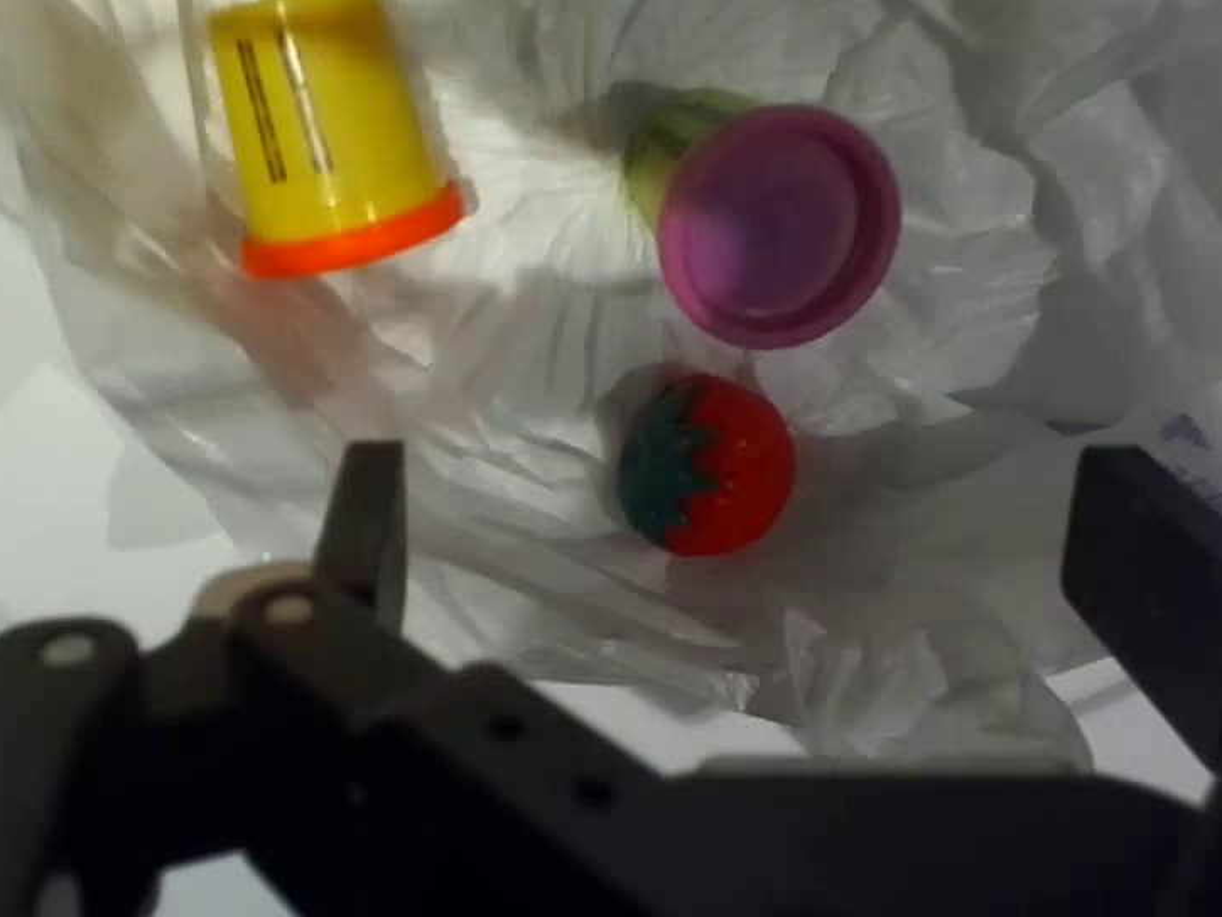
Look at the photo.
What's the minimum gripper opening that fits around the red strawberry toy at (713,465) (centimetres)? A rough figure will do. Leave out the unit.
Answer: 4
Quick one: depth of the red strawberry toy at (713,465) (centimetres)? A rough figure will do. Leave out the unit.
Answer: 30
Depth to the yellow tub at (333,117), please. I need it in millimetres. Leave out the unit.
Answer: 252
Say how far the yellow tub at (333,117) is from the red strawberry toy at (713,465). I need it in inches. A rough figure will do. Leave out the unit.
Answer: 5
